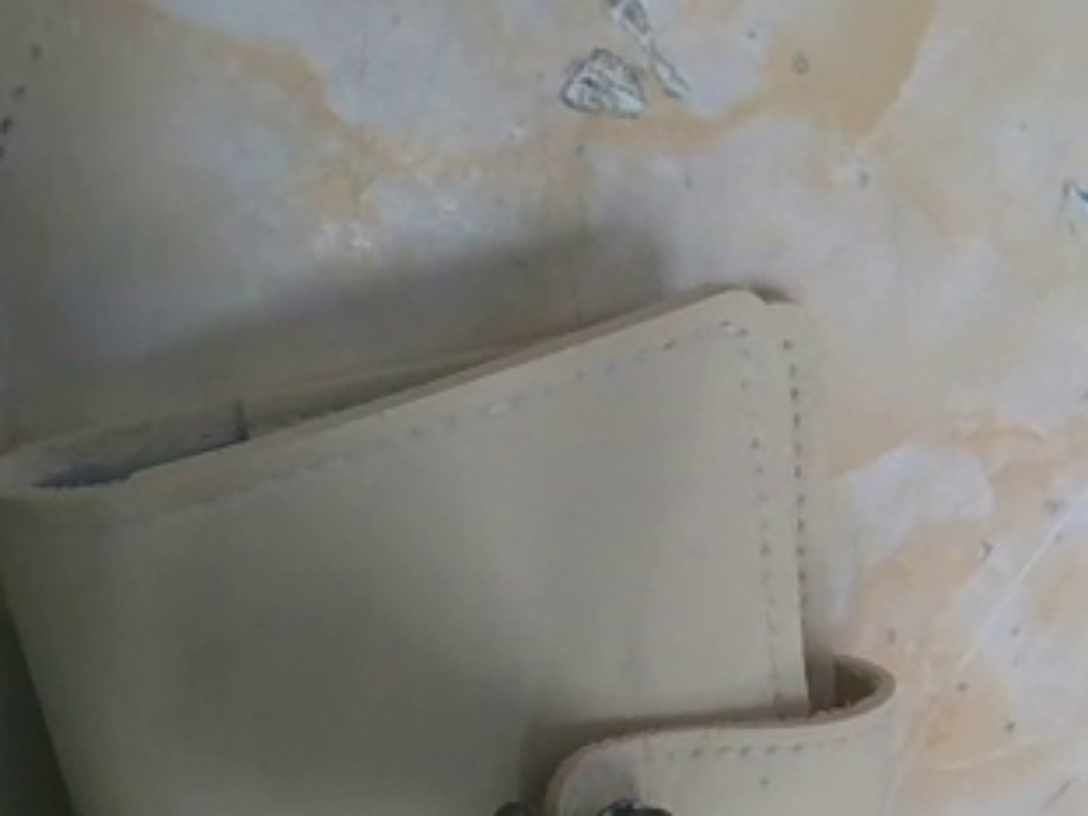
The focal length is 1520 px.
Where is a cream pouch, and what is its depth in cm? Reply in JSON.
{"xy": [411, 597], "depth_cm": 13.4}
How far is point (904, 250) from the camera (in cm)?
16.0
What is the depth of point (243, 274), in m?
0.14
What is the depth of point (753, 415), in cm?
14.1
